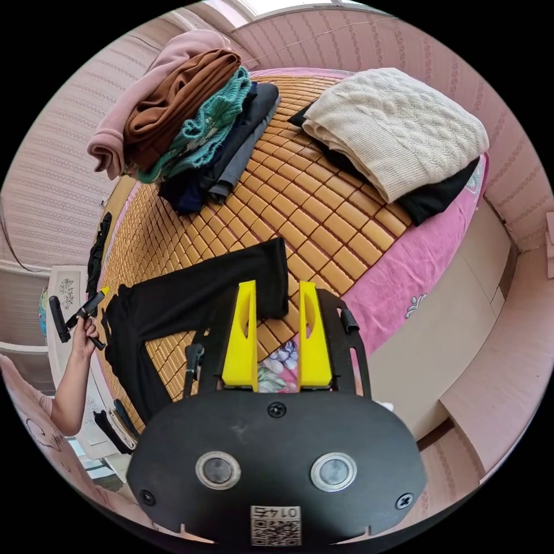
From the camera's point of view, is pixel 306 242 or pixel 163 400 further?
pixel 163 400

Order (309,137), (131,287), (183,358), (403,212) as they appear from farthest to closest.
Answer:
(131,287)
(183,358)
(309,137)
(403,212)

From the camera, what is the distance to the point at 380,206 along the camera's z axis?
0.176 m

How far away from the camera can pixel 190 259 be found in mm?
295

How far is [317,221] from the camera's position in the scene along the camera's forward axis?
0.208 m

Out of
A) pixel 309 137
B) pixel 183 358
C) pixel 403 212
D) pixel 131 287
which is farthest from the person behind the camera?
pixel 131 287

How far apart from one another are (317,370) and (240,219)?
10.07 inches

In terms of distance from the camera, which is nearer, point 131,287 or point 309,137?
point 309,137

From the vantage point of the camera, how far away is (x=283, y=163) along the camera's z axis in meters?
0.233

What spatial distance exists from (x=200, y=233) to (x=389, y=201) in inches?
12.50

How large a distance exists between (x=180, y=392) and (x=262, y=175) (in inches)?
19.59

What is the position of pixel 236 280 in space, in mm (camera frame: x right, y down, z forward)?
(-65, -3, 250)

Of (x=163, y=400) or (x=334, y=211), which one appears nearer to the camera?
(x=334, y=211)

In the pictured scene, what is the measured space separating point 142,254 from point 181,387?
0.396 m

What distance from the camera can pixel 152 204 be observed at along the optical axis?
41.1cm

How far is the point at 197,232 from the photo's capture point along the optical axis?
29.3cm

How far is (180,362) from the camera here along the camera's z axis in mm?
294

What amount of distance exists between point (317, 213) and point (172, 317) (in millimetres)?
339

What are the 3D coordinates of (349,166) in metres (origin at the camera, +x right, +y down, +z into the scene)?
(0.103, -0.167, 0.185)

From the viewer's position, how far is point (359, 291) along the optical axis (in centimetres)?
18.6

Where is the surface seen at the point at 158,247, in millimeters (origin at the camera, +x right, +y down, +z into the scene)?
(-317, -94, 360)

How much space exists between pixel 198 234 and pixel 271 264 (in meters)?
0.175

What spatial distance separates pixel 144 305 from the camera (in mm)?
360
